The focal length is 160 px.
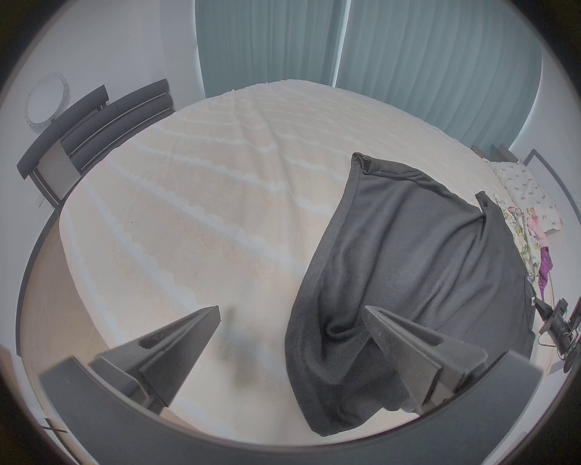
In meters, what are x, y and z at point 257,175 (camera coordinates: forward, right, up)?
(0.201, -0.044, 0.076)

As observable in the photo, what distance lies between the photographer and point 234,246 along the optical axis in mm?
145

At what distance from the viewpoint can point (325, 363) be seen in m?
0.089

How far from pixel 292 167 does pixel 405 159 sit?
0.272 metres

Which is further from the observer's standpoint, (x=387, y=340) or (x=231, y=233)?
(x=231, y=233)

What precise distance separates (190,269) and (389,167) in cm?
31.0

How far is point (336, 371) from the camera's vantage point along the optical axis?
8.4cm

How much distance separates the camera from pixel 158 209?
0.161 meters

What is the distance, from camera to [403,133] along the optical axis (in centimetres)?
39.2

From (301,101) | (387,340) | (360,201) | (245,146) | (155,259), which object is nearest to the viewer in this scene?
(387,340)

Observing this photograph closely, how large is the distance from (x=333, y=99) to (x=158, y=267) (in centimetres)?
78.4

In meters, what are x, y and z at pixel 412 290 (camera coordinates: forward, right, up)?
(0.126, 0.122, -0.058)

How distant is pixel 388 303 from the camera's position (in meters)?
0.119

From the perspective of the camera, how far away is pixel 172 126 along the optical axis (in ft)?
0.993

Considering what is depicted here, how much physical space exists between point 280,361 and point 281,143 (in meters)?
0.300

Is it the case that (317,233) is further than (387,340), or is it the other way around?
(317,233)

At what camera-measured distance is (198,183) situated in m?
0.189

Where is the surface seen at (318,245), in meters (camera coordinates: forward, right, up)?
(0.150, 0.028, -0.013)

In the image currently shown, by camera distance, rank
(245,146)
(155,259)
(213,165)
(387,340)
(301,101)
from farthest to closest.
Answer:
1. (301,101)
2. (245,146)
3. (213,165)
4. (155,259)
5. (387,340)

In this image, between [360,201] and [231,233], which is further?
[360,201]

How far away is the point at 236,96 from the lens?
0.451 meters

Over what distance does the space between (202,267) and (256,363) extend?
0.093 meters

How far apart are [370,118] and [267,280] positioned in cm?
59.5
